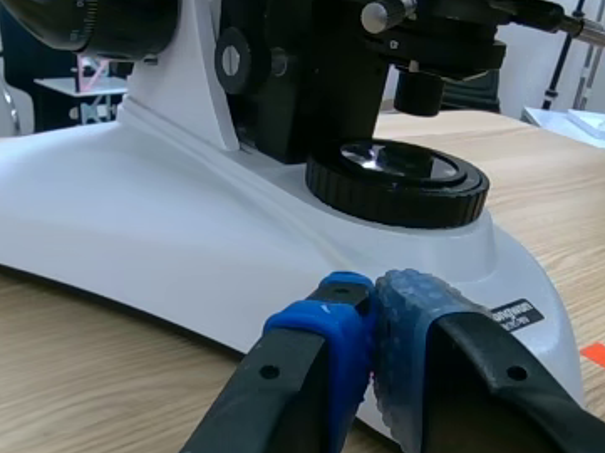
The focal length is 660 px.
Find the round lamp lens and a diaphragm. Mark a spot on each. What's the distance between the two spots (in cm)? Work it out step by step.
Round lamp lens: at (399, 183), depth ~ 21.2 cm
Diaphragm: at (433, 42), depth ~ 19.8 cm
Difference across the image ~ 4.1 cm
Depth difference = 21.2 - 19.8 = 1.4 cm
Total distance = sqrt(difference across the image**2 + depth difference**2) = sqrt(4.1**2 + 1.4**2) = 4.3 cm
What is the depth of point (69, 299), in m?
0.288
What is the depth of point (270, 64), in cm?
23.4
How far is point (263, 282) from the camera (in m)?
0.225
